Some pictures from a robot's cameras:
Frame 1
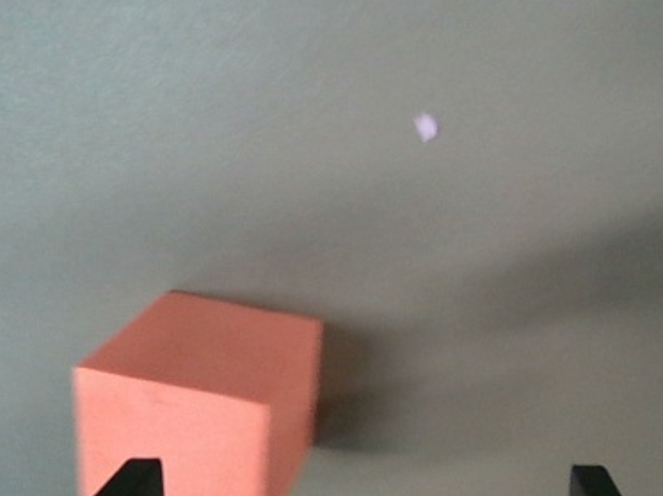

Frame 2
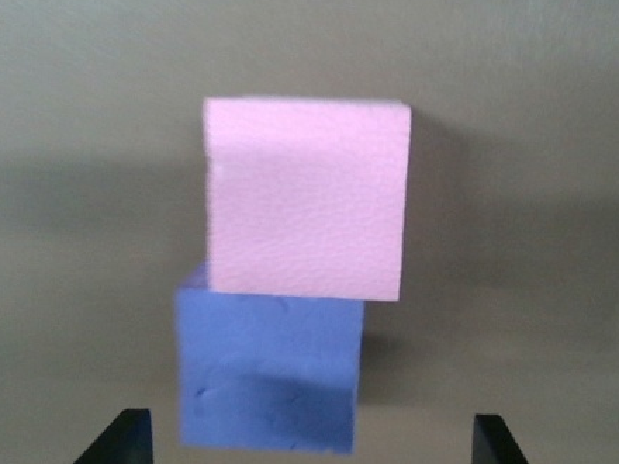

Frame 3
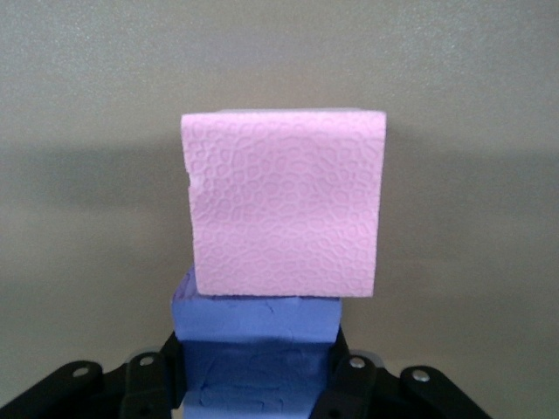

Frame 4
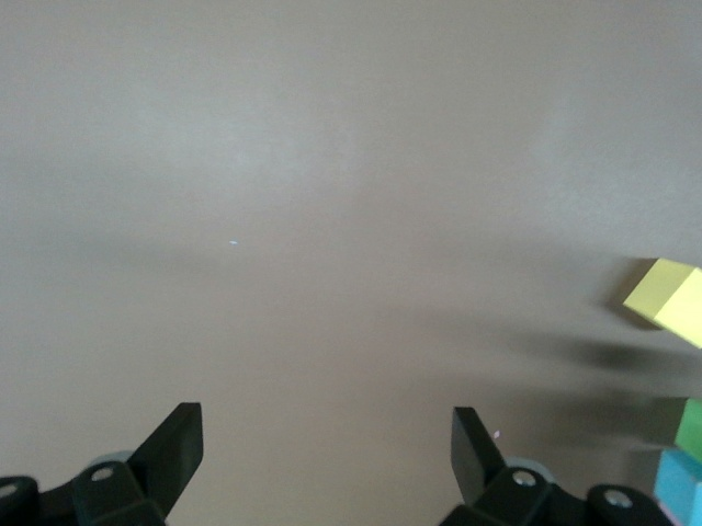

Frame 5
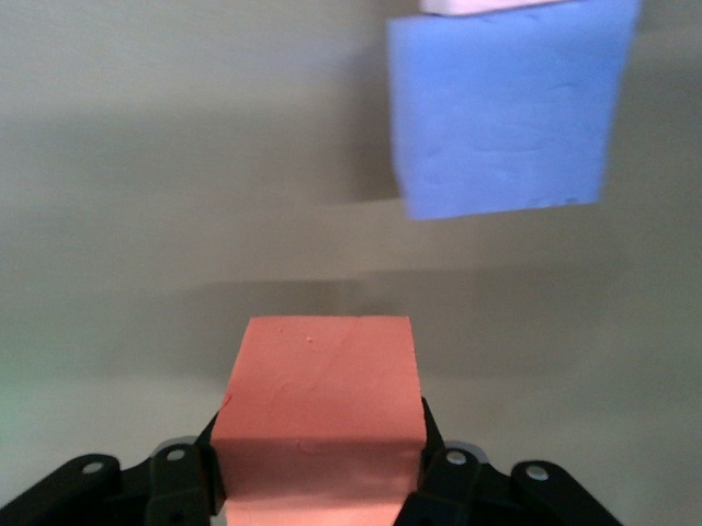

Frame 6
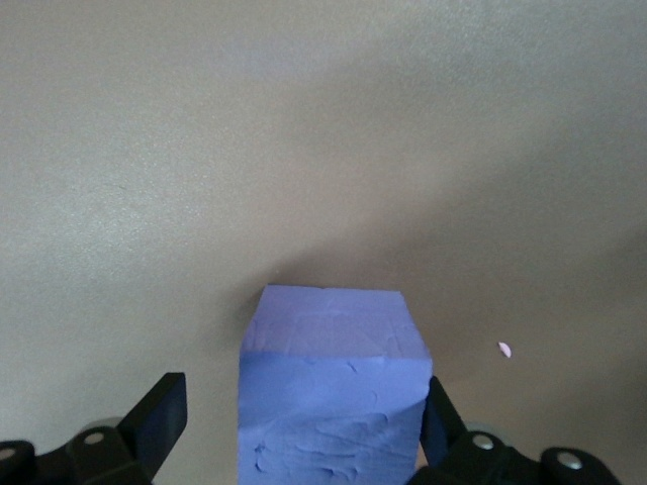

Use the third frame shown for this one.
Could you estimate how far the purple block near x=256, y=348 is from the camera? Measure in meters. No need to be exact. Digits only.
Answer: 0.12
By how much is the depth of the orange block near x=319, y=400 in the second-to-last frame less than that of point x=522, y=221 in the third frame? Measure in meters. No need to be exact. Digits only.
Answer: 0.03
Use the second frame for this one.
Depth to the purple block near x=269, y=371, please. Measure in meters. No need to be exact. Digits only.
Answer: 0.18
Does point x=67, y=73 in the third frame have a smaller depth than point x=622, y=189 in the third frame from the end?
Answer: yes
